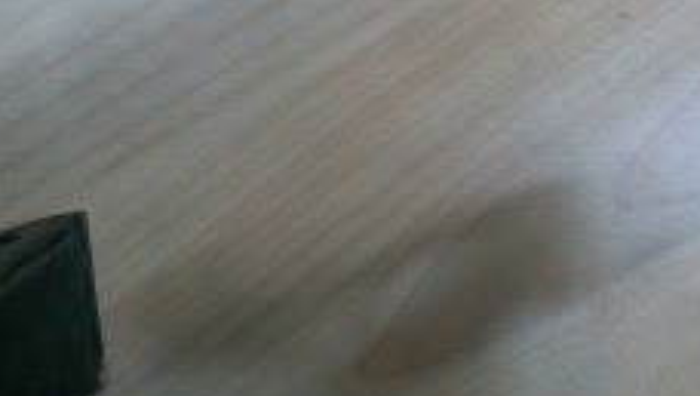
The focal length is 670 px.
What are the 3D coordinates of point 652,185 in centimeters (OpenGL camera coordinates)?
(5.9, 0.2, -12.8)

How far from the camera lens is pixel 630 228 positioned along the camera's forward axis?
129mm

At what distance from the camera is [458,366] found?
131 mm

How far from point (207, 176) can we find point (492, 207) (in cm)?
5.4

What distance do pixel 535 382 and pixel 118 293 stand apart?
84 mm

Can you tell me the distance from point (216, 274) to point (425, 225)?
41mm

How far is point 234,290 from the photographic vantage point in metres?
0.128

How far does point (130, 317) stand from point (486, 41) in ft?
0.280

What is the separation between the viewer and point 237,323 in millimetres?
128

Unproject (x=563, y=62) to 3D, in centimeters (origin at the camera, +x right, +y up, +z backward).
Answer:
(4.0, 2.5, -12.6)

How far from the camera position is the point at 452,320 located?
130mm

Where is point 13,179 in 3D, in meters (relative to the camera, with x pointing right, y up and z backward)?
(-0.063, 0.003, -0.124)

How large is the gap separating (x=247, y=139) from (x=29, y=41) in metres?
0.043

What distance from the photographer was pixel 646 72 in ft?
0.414

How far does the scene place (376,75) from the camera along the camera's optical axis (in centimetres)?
12.5

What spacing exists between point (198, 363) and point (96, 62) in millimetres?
60

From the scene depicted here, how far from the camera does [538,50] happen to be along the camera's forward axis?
0.411ft

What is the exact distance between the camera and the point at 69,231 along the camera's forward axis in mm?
82
